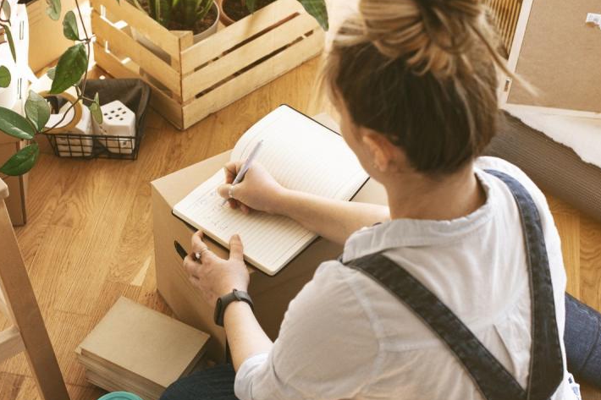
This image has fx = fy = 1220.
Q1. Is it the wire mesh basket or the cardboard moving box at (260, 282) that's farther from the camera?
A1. the wire mesh basket

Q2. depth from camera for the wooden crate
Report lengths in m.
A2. approximately 2.60 m

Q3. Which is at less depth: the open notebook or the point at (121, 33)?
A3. the open notebook

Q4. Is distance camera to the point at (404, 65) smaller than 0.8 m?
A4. no

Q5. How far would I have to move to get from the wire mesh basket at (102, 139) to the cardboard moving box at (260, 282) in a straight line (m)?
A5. approximately 0.71 m

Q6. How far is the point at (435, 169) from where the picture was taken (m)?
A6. approximately 1.60 m

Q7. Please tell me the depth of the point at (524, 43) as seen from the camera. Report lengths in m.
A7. approximately 2.51 m

